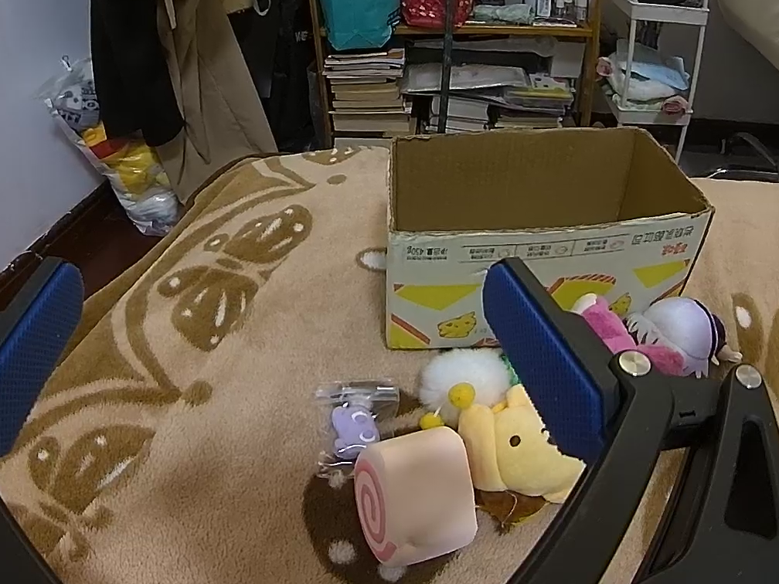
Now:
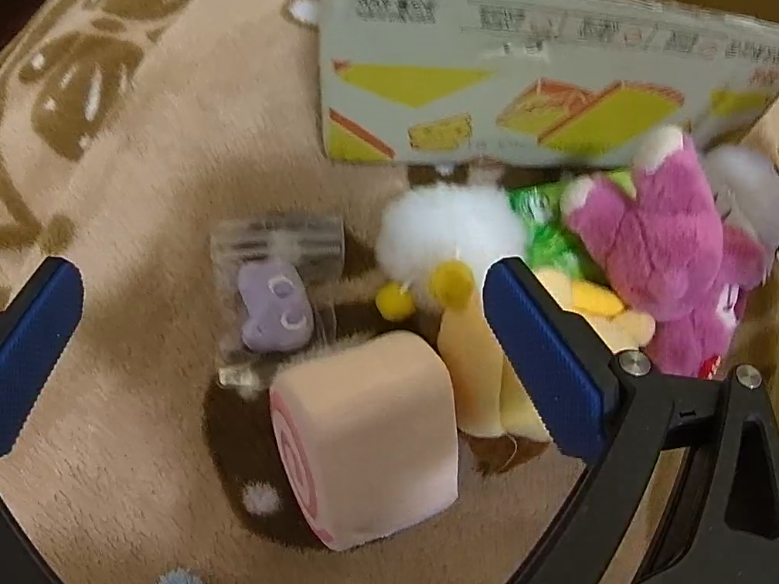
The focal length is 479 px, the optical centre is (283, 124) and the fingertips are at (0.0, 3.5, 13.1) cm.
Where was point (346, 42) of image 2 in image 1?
[400, 273]
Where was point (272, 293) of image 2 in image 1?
[354, 421]
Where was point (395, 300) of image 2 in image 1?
[431, 420]
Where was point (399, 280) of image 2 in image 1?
[433, 409]
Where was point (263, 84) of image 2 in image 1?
[345, 307]
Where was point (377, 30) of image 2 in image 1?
[417, 265]
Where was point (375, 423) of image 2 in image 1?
[420, 464]
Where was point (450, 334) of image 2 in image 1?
[465, 426]
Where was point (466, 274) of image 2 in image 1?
[471, 388]
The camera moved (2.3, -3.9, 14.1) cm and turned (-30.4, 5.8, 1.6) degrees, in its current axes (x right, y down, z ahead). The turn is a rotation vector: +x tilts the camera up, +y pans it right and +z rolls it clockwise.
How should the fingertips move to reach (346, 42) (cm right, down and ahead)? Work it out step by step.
Same point in image 1: (400, 273)
Lens distortion: too large to triangulate
Depth by eye ~ 16.0 cm
Right of the camera = (x - centre x) * depth / focal length = (346 - 283) * 16.0 / 479 = 2.1 cm
Down from the camera = (y - centre y) * depth / focal length = (42 - 124) * 16.0 / 479 = -2.7 cm
Offset = (right, down, depth) - fingertips = (2.1, -2.7, 16.0) - (0.0, 3.5, 13.1) = (2.1, -6.2, 2.9) cm
Is that point where the fingertips would close? no
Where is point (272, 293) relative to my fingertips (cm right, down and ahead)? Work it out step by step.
Same point in image 1: (354, 421)
Lens distortion: too large to triangulate
Depth by eye ~ 19.2 cm
Right of the camera ~ -0.5 cm
Down from the camera ~ 7.1 cm
Offset = (right, down, depth) - fingertips = (-0.5, 7.1, 19.2) - (0.0, 3.5, 13.1) = (-0.5, 3.6, 6.1) cm
Is that point where the fingertips would close? no
